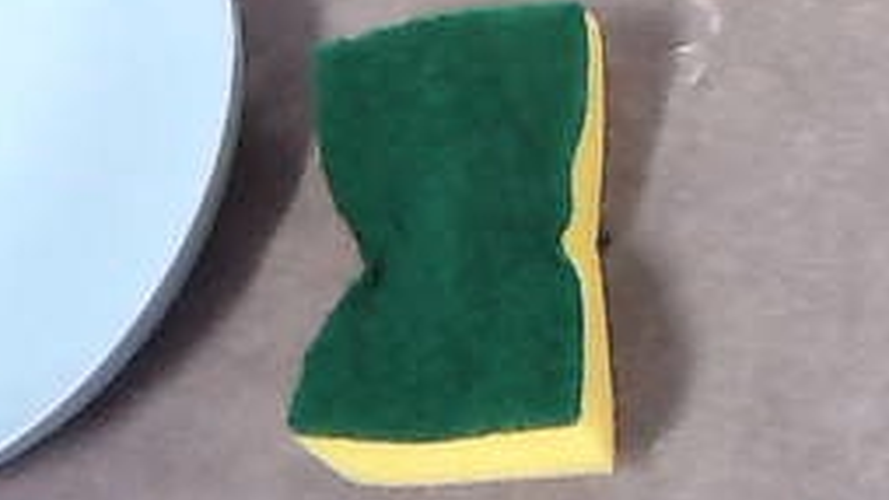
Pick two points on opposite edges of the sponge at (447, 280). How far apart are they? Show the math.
Actual span ≈ 10.3 cm
Edges: (439, 14), (453, 479)
Span in the image = sqrt((453 - 439)^2 + (479 - 14)^2) = 465 px
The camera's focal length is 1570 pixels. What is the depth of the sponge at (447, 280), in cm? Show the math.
Distance = focal length * actual span / span in the image = 1570 * 10.3 / 465 = 34.8 cm
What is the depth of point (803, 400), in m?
0.324
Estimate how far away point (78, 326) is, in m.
0.406
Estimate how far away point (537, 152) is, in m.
0.342
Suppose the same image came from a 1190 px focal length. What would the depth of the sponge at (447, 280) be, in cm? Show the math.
Distance = focal length * actual span / span in the image = 1190 * 10.3 / 465 = 26.4 cm
